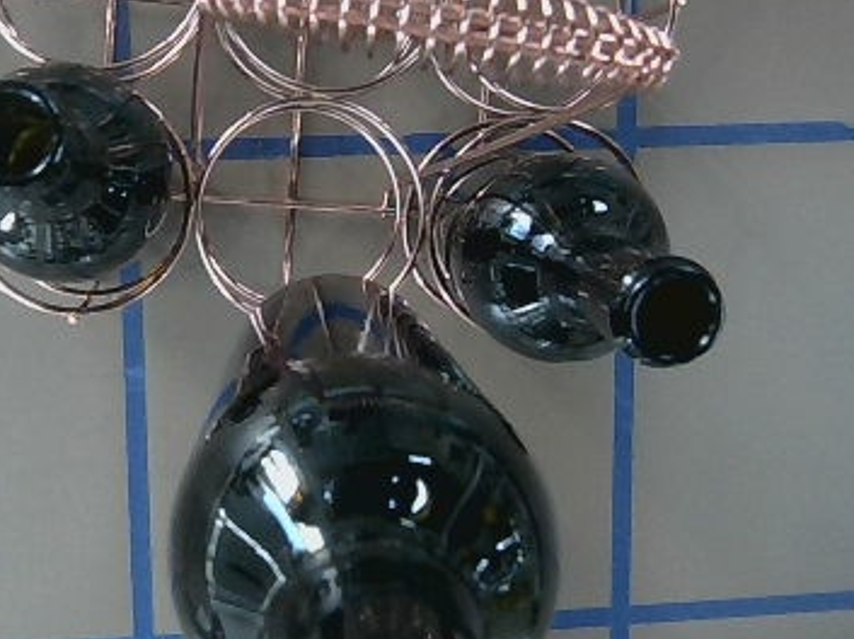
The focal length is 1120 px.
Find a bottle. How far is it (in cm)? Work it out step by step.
Position in the image: (552, 238)
Edges: (574, 358), (583, 155)
Size in pixels = sqrt((583 - 574)^2 + (358 - 155)^2) = 203 px
Physical size ≈ 6.9 cm
Depth = focal length * physical size / size in pixels = 1120 * 6.9 / 203 = 38.1 cm
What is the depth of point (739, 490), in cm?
56.1
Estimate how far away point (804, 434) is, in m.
0.560
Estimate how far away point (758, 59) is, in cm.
53.6
